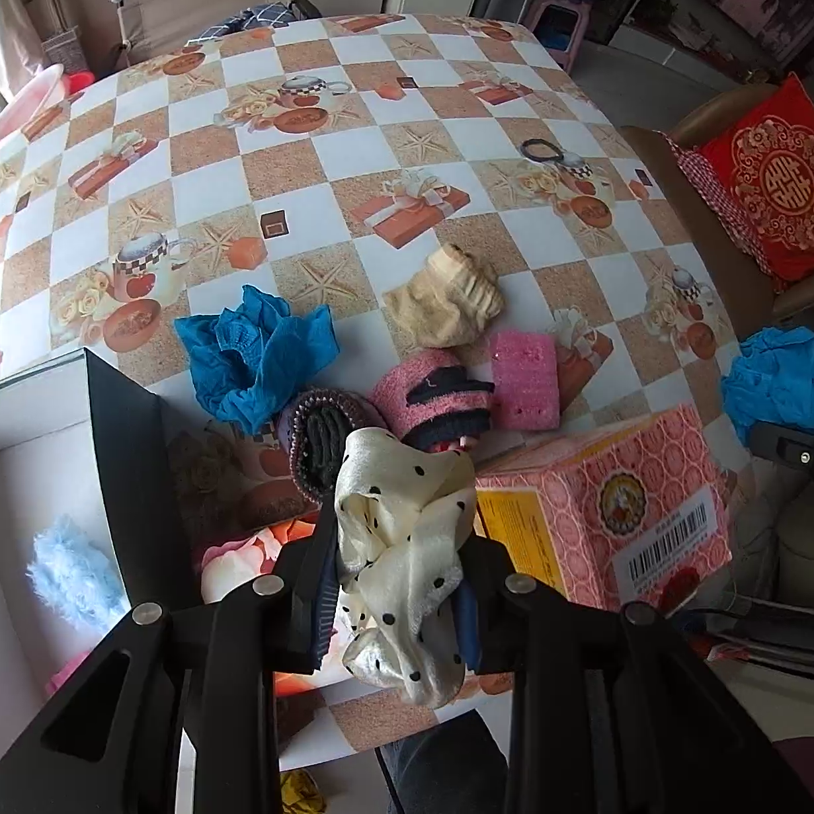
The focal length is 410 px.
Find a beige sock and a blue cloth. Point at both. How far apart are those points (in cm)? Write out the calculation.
Beige sock: at (451, 299), depth ≈ 24.6 cm
Blue cloth: at (253, 356), depth ≈ 21.6 cm
Offset across the image ≈ 12.1 cm
Depth offset = 24.6 − 21.6 = 3.0 cm
Total distance = √(offset across the image² + depth offset²) = √(12.1² + 3.0²) = 12.5 cm
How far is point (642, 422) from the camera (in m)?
0.144
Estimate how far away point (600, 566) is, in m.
0.113
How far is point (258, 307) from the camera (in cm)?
23.1
